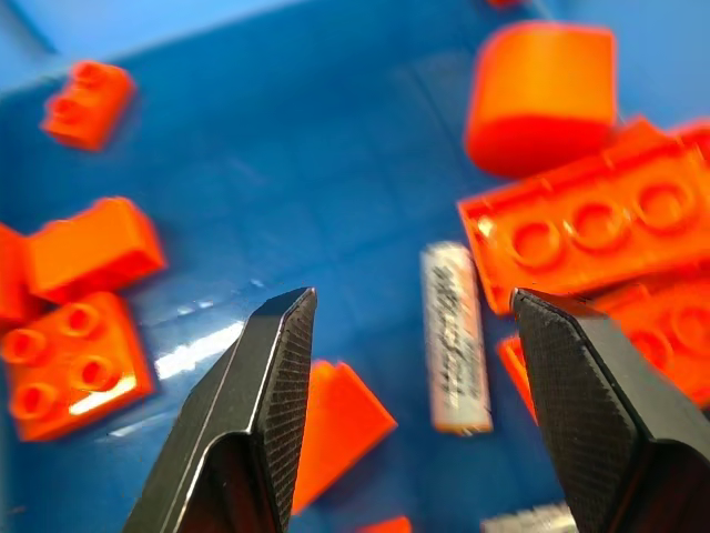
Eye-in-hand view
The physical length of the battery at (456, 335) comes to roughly 5.3 centimeters.
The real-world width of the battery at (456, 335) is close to 1.6 centimeters.
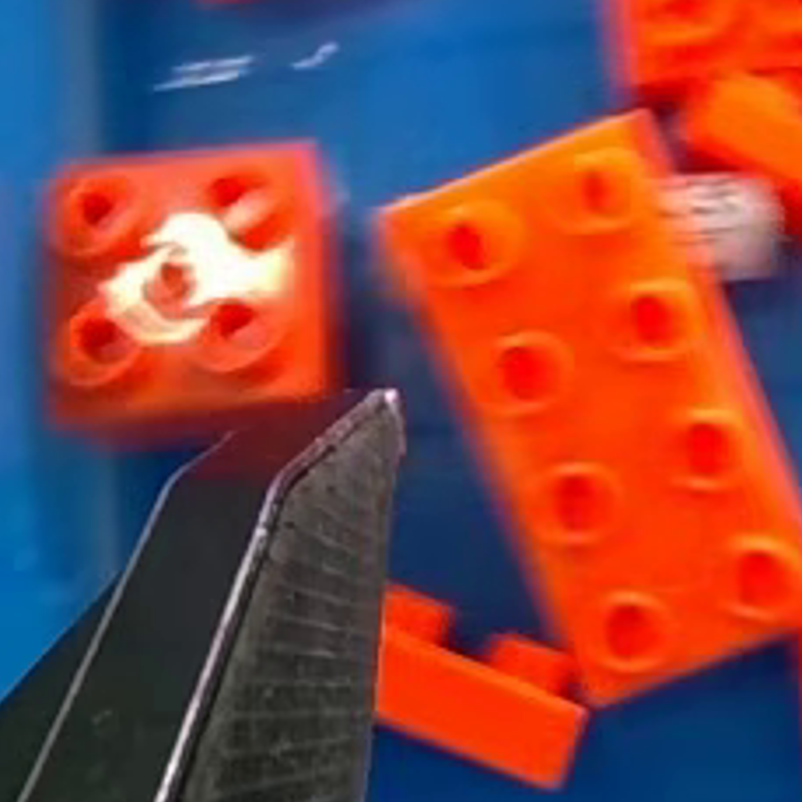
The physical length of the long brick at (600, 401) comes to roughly 5.9 centimeters.
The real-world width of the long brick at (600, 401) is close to 3.0 centimeters.
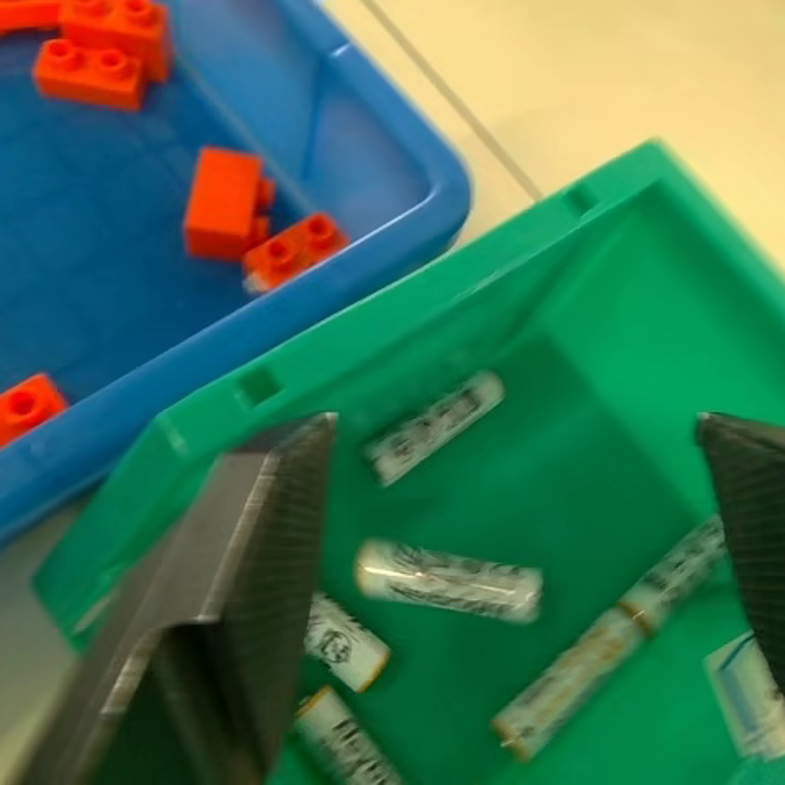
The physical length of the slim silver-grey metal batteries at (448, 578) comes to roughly 5.7 centimeters.
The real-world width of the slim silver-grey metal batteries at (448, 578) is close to 1.6 centimeters.
